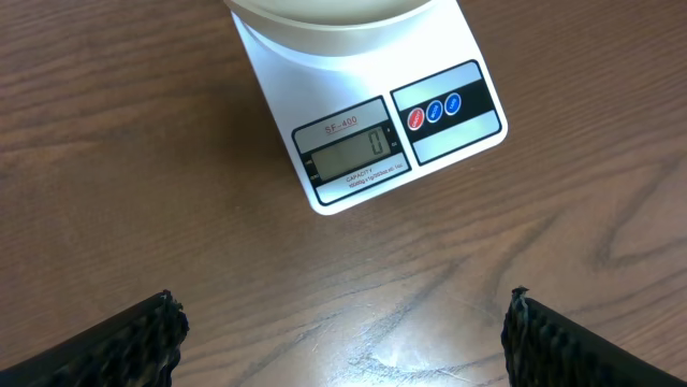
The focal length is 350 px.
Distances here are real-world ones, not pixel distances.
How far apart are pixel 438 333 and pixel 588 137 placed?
187 millimetres

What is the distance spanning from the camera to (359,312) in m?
0.242

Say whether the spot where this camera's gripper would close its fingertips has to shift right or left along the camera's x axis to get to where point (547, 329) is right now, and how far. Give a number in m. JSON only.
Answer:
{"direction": "right", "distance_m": 0.048}

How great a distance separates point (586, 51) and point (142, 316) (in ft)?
1.097

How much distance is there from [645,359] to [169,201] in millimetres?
359

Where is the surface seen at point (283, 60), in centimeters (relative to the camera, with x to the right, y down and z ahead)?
(-4.2, -8.9, 23.4)

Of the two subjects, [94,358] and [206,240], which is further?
[206,240]

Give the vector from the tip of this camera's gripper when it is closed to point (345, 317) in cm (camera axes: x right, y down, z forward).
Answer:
(0.0, 5.2, 14.6)

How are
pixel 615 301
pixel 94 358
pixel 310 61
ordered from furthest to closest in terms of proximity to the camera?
pixel 615 301, pixel 310 61, pixel 94 358

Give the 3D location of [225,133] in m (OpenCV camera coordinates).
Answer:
(-0.086, -0.043, 0.249)

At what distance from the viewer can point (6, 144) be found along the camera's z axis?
24.0cm

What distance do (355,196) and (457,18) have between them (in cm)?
14.4

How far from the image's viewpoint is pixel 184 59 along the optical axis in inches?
9.94

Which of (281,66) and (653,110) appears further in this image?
(653,110)

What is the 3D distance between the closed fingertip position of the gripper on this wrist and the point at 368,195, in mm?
146

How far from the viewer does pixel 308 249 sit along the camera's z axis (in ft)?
0.802

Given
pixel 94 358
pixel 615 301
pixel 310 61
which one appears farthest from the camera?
pixel 615 301

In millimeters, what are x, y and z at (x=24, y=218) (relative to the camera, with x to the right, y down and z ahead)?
(-220, 17, 236)

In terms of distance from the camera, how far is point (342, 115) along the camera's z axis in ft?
0.769

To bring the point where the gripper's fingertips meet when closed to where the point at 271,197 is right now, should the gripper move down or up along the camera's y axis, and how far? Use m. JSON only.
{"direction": "up", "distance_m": 0.031}

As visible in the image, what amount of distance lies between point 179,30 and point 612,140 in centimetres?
33.6

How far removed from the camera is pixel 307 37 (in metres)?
0.164

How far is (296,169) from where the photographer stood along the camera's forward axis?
23.1 centimetres

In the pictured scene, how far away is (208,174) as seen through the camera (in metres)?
0.246

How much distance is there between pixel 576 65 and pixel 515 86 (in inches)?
2.12

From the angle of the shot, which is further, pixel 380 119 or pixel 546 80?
pixel 546 80

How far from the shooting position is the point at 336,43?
170 millimetres
